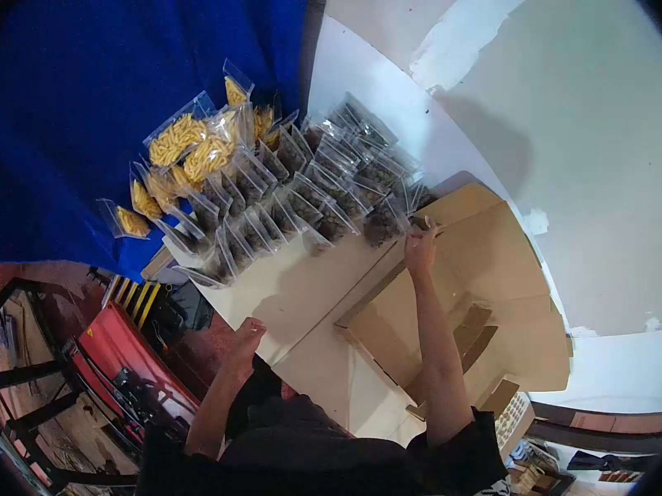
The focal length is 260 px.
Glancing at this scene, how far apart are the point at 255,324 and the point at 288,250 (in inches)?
7.56

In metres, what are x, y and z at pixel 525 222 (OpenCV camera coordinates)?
(0.448, -0.054, 0.460)

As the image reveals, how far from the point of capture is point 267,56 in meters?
0.50

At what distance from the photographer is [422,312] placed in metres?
0.43

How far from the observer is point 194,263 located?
549 millimetres

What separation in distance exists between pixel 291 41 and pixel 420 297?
25.53 inches

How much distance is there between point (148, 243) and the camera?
2.250ft

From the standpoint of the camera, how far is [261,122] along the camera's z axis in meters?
0.69

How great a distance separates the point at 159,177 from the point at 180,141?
4.74 inches

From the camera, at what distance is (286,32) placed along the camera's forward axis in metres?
0.44

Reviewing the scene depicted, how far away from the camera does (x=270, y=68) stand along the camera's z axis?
0.55 metres

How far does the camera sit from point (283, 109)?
67.6 centimetres

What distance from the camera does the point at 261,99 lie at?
64.6 centimetres

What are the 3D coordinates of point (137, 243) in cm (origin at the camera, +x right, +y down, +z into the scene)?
(-64.4, -1.1, 67.4)

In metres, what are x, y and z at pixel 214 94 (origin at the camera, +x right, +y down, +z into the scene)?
(-0.311, -0.410, 0.541)
